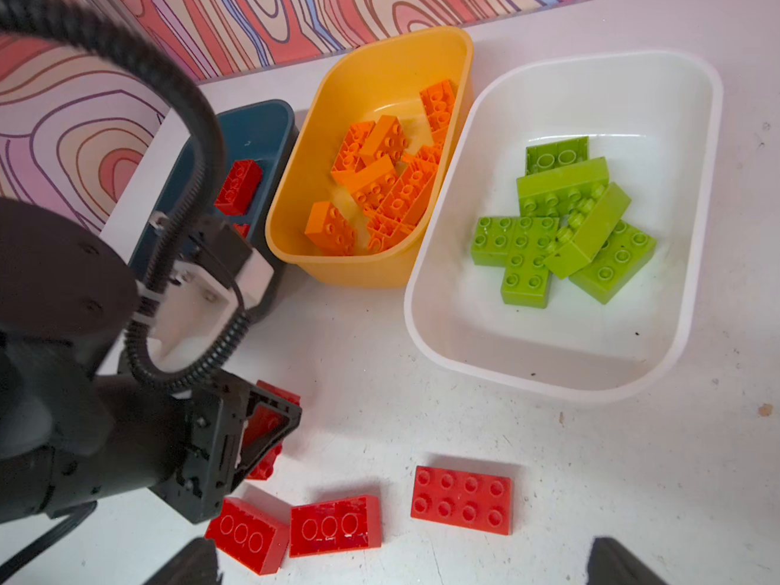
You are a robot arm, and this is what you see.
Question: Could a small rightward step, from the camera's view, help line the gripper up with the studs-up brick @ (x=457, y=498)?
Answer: Yes

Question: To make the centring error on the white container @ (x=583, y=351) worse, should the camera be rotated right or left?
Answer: Left

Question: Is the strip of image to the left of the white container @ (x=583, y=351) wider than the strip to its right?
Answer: Yes

